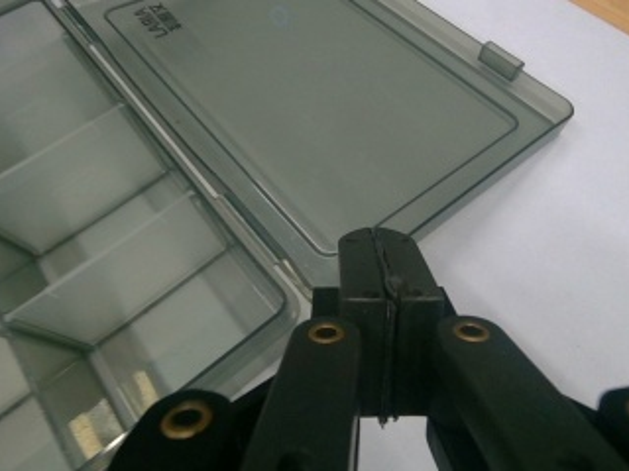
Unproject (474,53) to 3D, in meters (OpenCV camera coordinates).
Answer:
(0.078, -0.088, 0.201)

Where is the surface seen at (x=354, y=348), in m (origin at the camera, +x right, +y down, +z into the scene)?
(0.006, 0.017, 0.066)

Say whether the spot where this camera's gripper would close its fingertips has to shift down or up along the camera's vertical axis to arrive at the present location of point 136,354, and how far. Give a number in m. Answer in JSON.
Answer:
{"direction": "down", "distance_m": 0.036}

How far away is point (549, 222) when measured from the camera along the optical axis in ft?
0.524

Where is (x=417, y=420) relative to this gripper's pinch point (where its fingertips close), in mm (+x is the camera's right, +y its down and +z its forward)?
(19, 54, 25)

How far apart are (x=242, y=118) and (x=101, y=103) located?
65 millimetres

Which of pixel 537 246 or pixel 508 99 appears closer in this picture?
pixel 537 246

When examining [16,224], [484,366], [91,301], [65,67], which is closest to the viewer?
[484,366]

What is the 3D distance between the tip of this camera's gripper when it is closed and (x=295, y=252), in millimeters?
57

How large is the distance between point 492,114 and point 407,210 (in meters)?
0.062

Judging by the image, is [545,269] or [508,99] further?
[508,99]

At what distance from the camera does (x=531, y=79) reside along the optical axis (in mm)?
190

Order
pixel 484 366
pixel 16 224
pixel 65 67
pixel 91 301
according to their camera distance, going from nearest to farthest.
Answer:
pixel 484 366
pixel 91 301
pixel 16 224
pixel 65 67

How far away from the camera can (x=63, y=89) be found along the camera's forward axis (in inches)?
7.28

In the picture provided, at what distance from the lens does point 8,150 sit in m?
0.190

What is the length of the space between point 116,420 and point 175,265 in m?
0.054

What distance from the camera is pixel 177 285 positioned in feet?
0.539

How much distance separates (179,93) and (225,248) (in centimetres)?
8.7

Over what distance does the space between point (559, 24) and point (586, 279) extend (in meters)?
0.135

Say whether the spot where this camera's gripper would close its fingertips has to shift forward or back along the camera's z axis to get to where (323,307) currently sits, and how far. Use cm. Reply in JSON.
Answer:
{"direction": "back", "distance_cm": 3.0}

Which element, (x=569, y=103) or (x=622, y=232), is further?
(x=569, y=103)

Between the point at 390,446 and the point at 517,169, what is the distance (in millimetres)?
118

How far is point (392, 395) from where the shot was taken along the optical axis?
0.256ft

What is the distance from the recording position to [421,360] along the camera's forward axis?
0.251 feet

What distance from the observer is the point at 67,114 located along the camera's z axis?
0.194 m

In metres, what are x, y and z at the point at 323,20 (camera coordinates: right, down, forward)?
(0.005, -0.112, 0.223)

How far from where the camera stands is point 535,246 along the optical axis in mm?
156
